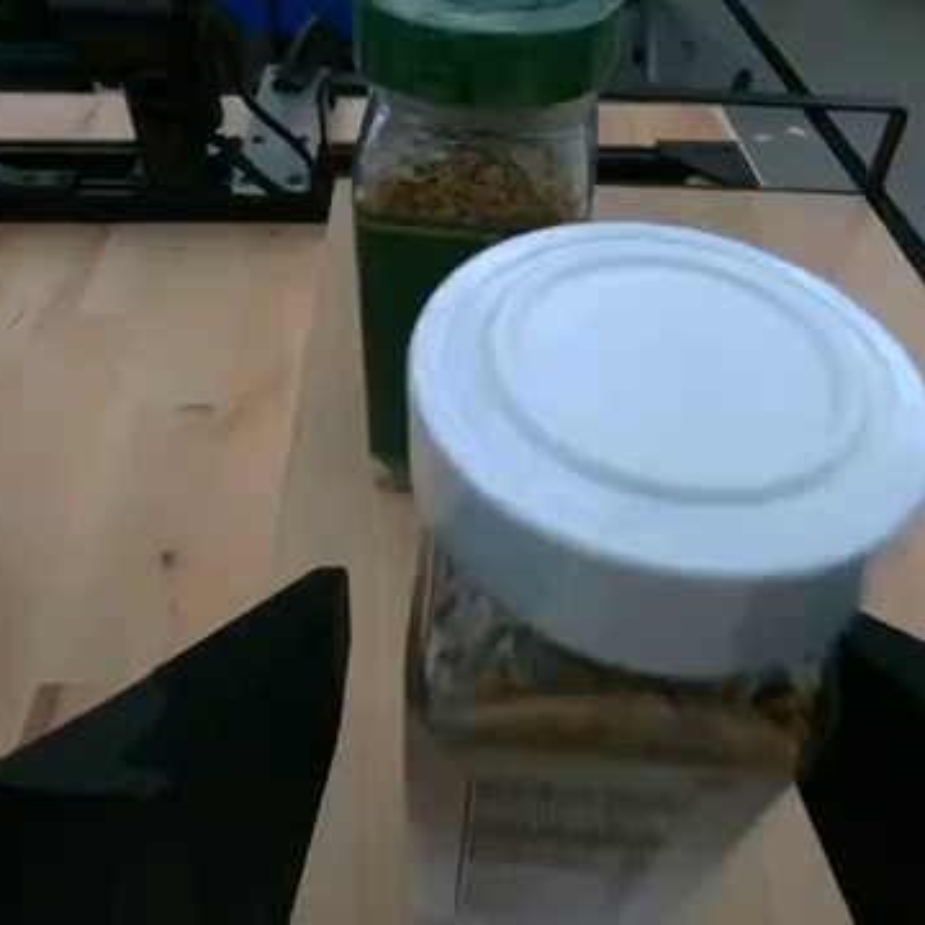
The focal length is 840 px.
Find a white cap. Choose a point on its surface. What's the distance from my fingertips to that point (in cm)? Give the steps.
Where the fingertips would meet: at (561, 611), depth ≈ 10.9 cm
White cap: at (677, 414), depth ≈ 6.7 cm
Forward = object depth - fingertip depth = 6.7 - 10.9 = -4.2 cm
Right of the fingertips ≈ 0.5 cm
Down from the fingertips ≈ -2.3 cm
Straight-line distance = √(forward² + right² + down²) = √((-4.2)² + 0.5² + (-2.3)²) = 4.8 cm
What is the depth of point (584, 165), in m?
0.145
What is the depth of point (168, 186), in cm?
53.2
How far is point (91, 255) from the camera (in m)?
0.515
